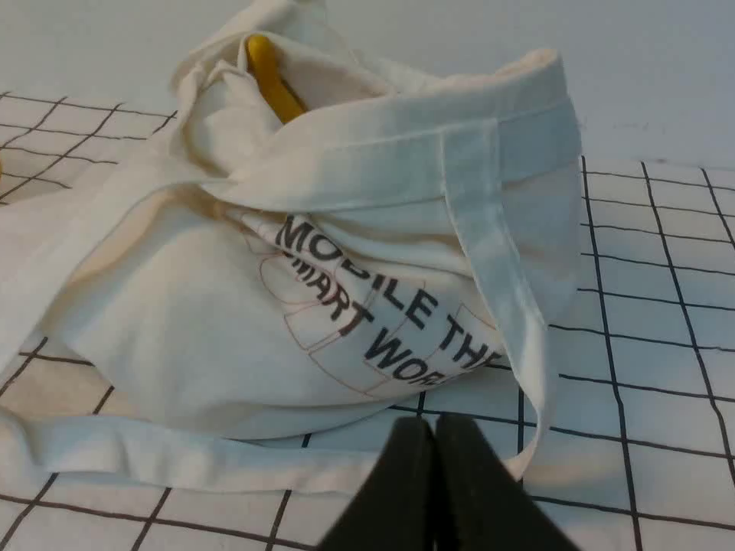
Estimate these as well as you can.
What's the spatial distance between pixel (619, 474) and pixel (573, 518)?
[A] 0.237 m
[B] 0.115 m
[A]
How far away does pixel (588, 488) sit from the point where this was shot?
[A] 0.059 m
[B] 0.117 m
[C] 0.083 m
[C]
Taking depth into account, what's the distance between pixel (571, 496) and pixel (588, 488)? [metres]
0.003 m
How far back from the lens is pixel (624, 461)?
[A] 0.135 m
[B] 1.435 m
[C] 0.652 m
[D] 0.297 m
[D]
